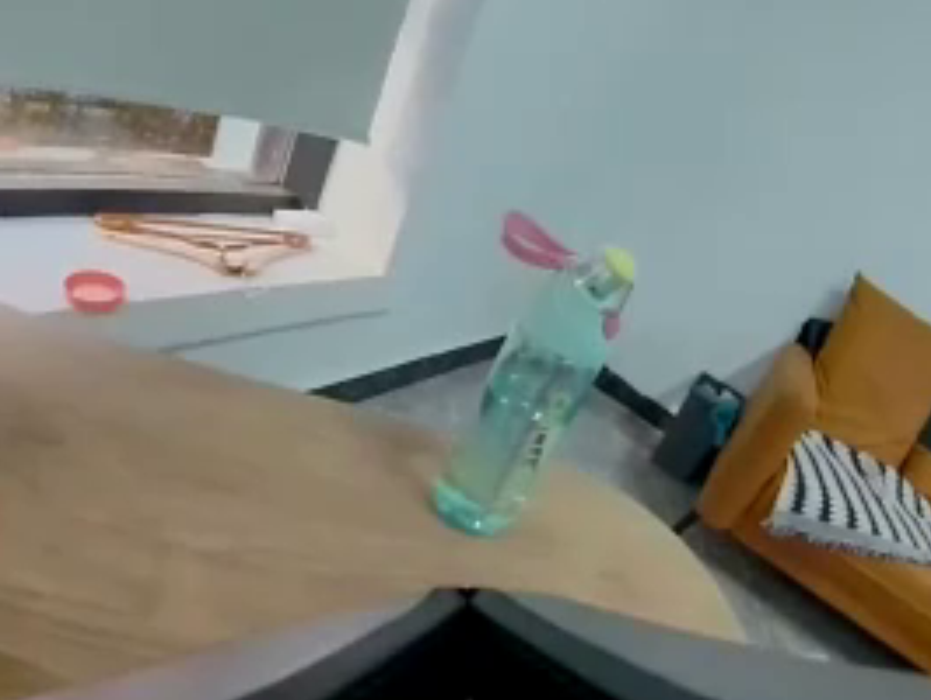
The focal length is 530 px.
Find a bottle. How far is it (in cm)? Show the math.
Location: (554, 355)
Opposite edges: (494, 366), (579, 408)
Apparent size = √((579 - 494)² + (408 - 366)²) = 95 px
Real size ≈ 7.2 cm
Depth = focal length · real size / apparent size = 530 · 7.2 / 95 = 40.2 cm
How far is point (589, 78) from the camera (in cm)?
129.1
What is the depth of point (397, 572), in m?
0.383
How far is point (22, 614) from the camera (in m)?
0.233
